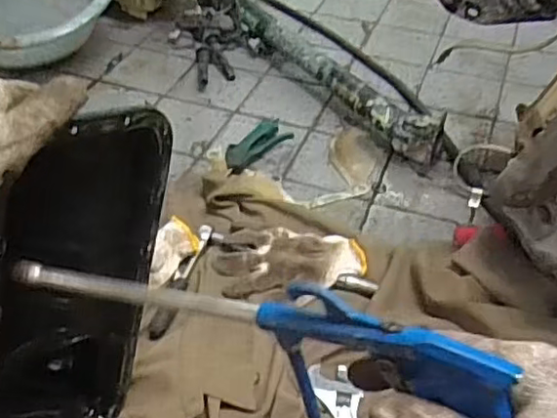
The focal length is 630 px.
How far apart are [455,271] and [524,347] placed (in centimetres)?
57.7

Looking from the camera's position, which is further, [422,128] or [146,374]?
[422,128]

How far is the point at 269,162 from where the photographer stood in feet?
3.395

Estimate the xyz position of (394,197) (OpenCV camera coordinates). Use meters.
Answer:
(0.182, -0.018, 0.992)

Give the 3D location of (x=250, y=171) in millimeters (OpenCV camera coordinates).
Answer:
(-46, -61, 1018)

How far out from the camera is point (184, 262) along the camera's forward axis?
857 millimetres

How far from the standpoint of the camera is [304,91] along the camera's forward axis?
1165 mm

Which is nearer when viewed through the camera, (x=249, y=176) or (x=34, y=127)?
(x=34, y=127)

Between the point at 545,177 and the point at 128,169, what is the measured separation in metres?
0.486

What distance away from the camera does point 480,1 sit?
83.1 cm

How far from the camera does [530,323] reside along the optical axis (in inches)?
31.93

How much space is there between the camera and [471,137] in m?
1.095

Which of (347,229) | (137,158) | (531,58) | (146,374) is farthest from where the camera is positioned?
(531,58)

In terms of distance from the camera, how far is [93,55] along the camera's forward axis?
1.242m

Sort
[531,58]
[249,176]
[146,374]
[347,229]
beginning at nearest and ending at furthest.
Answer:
1. [146,374]
2. [347,229]
3. [249,176]
4. [531,58]

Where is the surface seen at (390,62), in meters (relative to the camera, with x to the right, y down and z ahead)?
(0.221, -0.290, 1.247)

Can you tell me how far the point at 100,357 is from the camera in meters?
0.675

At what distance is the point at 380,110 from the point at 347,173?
12.3 centimetres

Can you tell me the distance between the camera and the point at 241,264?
0.864 meters

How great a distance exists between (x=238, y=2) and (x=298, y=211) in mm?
537

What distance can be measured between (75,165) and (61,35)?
687mm

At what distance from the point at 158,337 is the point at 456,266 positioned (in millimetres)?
410

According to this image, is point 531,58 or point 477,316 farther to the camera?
point 531,58
